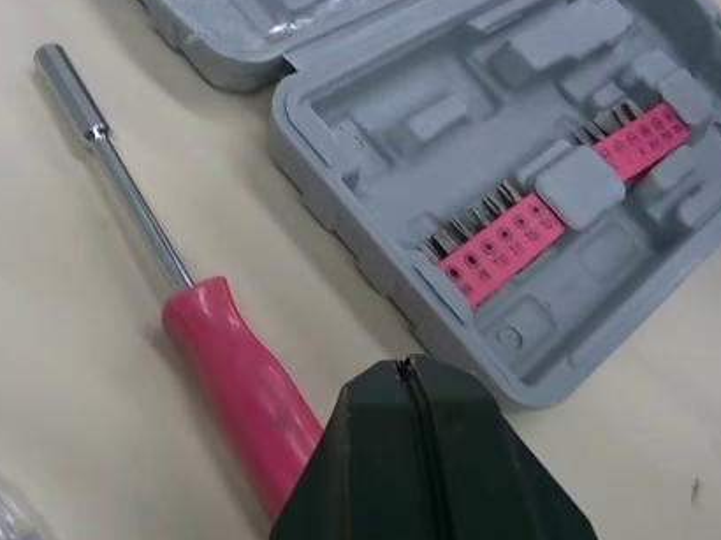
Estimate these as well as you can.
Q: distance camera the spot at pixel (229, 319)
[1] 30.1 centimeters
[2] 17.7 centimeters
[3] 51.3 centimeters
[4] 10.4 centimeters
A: 2
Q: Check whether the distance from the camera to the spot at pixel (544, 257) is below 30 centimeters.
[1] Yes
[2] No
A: 1
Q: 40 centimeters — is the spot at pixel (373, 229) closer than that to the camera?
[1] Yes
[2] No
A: 1
